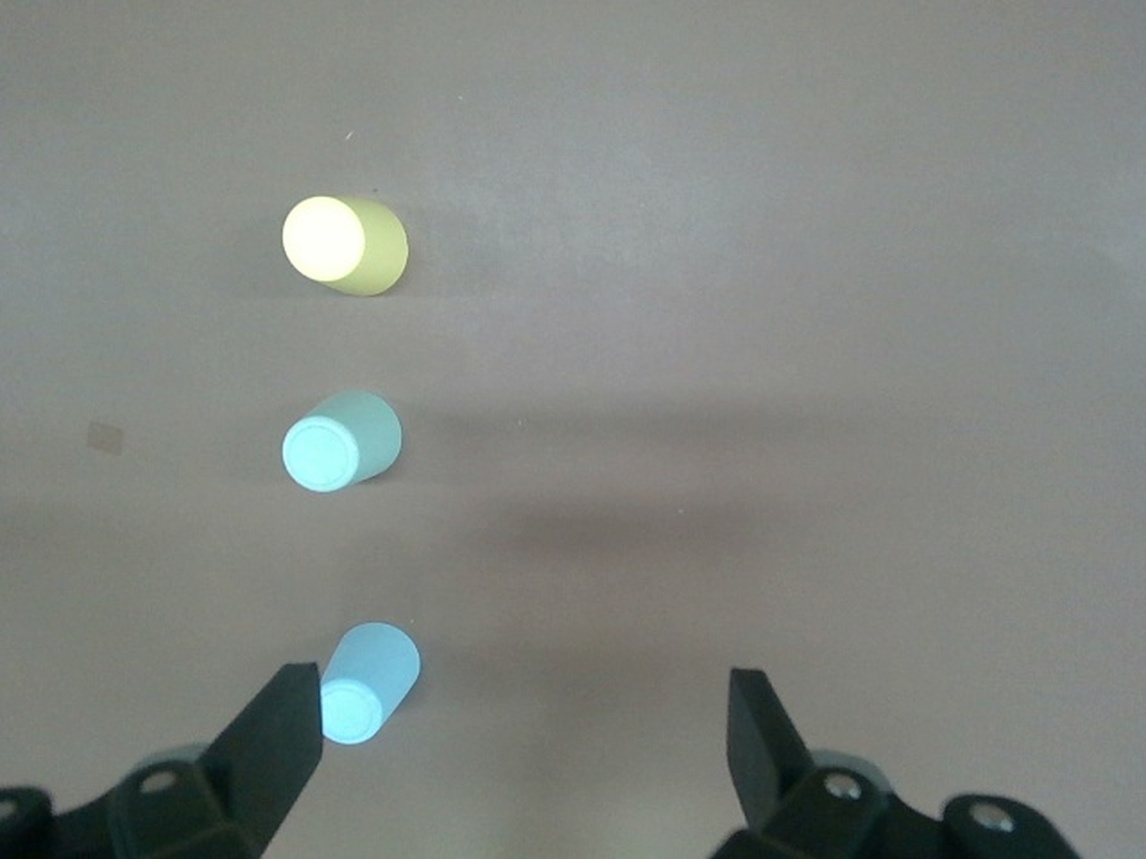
Prompt: Hooking the blue cup at (367, 679) and towing it leftward across the picture would take it which way, away from the centre or toward the centre?
Response: away from the centre

Prompt: Reading the photo row by row from the bottom, which of the green cup at (342, 444) or the yellow cup at (350, 244) would you reach first?
Response: the green cup

